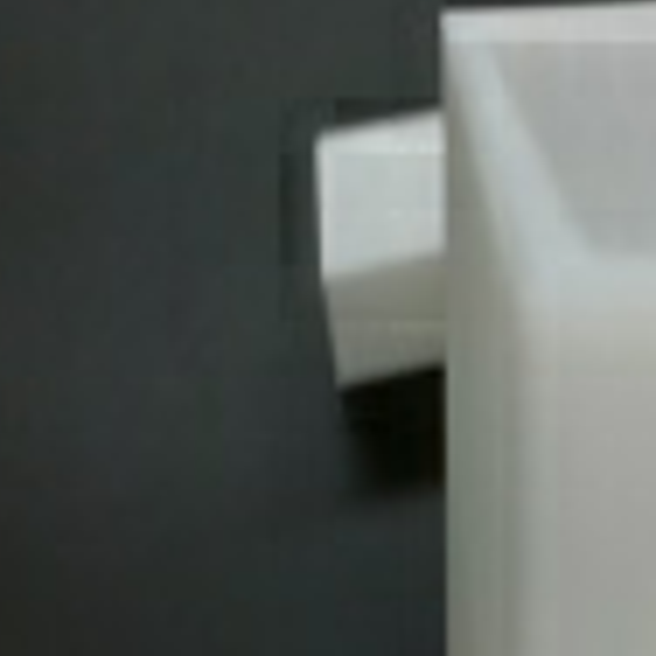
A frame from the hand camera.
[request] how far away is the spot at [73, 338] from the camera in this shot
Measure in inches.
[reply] 11.2in
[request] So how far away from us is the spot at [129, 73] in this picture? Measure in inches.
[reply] 12.0in
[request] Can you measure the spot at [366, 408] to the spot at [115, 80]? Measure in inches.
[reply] 3.5in
